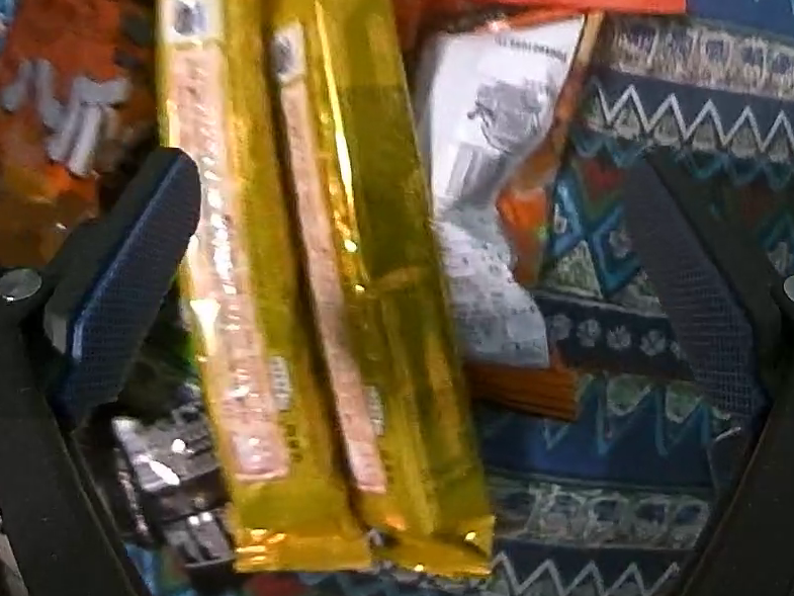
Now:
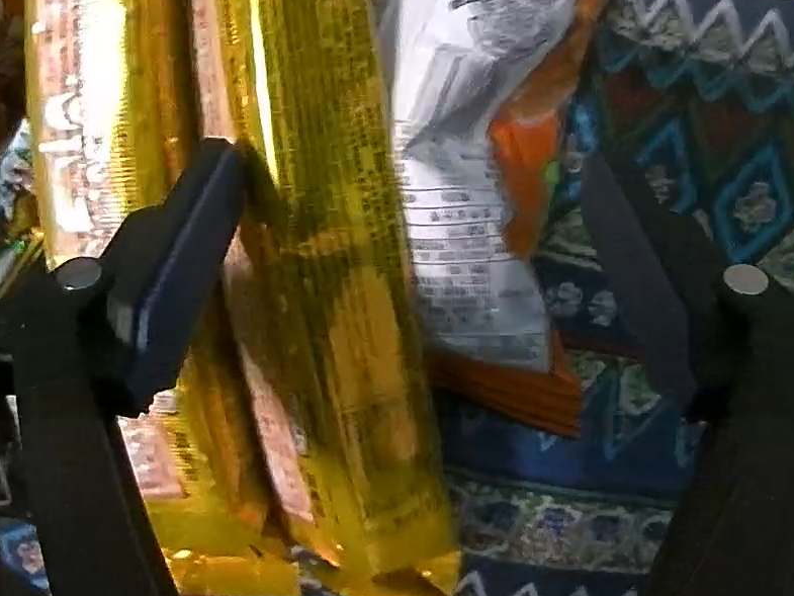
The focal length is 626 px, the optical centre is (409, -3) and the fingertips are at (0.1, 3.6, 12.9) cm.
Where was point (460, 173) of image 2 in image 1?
[480, 231]
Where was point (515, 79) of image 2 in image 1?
[514, 166]
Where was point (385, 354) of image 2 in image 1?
[436, 357]
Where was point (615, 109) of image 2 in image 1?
[589, 184]
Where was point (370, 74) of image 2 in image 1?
[417, 166]
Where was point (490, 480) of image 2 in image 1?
[510, 473]
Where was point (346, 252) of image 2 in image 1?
[406, 286]
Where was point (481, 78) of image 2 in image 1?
[492, 166]
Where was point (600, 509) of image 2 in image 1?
[600, 495]
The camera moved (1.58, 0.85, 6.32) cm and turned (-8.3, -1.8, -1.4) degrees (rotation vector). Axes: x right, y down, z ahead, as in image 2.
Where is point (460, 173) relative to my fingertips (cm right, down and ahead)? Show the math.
In image 1: (480, 231)
Lens distortion: too large to triangulate
Depth ≈ 13.2 cm
Right of the camera = (x − centre x) × depth / focal length = (460 − 409) × 13.2 / 626 = 1.1 cm
Down from the camera = (y − centre y) × depth / focal length = (173 − (-3)) × 13.2 / 626 = 3.7 cm
From the fingertips = (right, down, depth) − fingertips = (1.1, 3.7, 13.2) − (0.1, 3.6, 12.9) = (1.0, 0.1, 0.3) cm
Between the fingers? yes
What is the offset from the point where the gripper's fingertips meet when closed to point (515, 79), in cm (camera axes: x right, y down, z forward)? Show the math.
In image 1: (514, 166)
Lens distortion: too large to triangulate
Depth ≈ 14.8 cm
Right of the camera = (x − centre x) × depth / focal length = (515 − 409) × 14.8 / 626 = 2.5 cm
Down from the camera = (y − centre y) × depth / focal length = (79 − (-3)) × 14.8 / 626 = 1.9 cm
From the fingertips = (right, down, depth) − fingertips = (2.5, 1.9, 14.8) − (0.1, 3.6, 12.9) = (2.4, -1.7, 1.9) cm
Between the fingers? no
